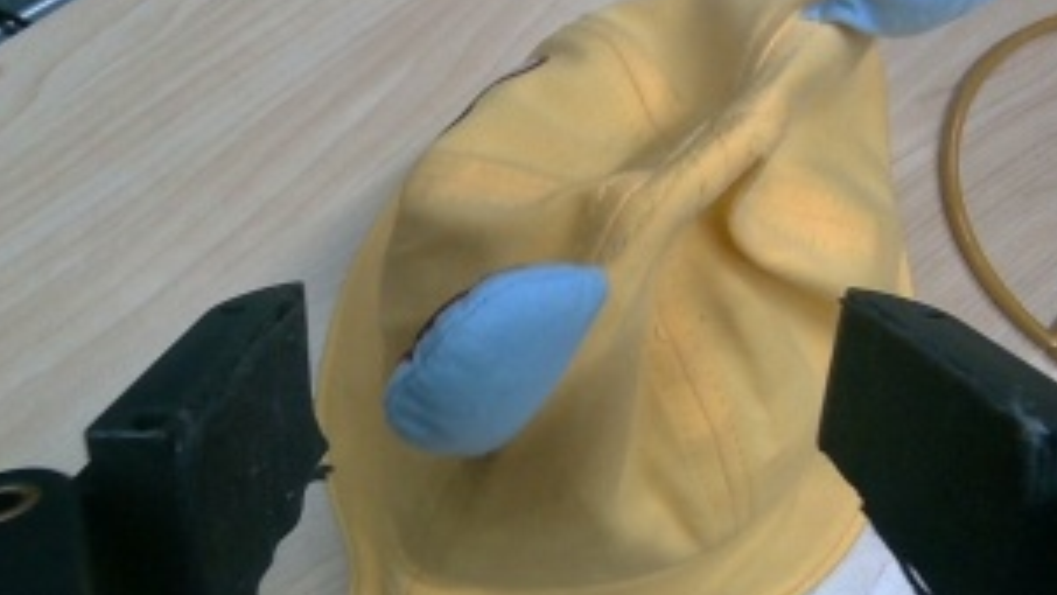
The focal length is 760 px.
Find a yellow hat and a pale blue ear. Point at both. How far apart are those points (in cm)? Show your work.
Yellow hat: at (628, 236), depth ≈ 13.6 cm
Pale blue ear: at (477, 376), depth ≈ 11.7 cm
Offset in the image plane ≈ 3.5 cm
Depth offset = 13.6 - 11.7 = 1.9 cm
Distance = √(offset in the image plane² + depth offset²) = √(3.5² + 1.9²) = 4.0 cm
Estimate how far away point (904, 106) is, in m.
0.285
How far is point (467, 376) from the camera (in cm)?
11.7
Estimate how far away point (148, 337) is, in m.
0.267
